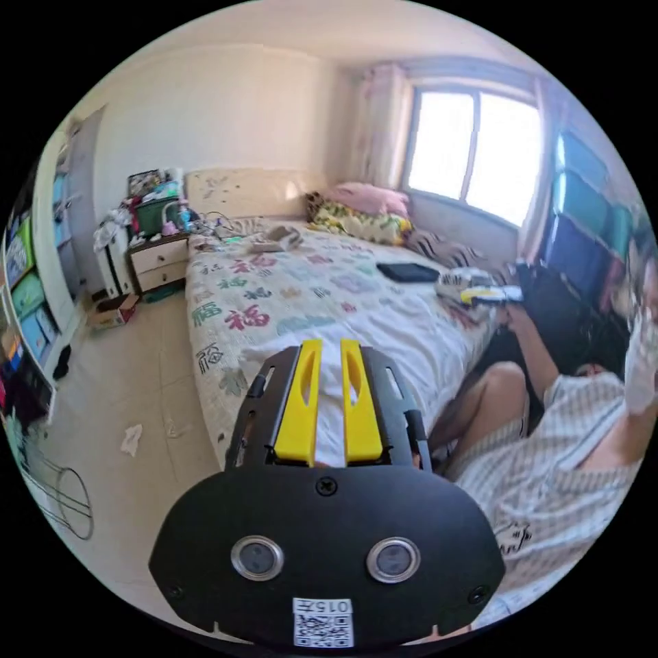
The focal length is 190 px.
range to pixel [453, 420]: 59.3 centimetres
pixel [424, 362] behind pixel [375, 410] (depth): 34.6 centimetres
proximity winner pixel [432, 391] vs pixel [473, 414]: pixel [432, 391]
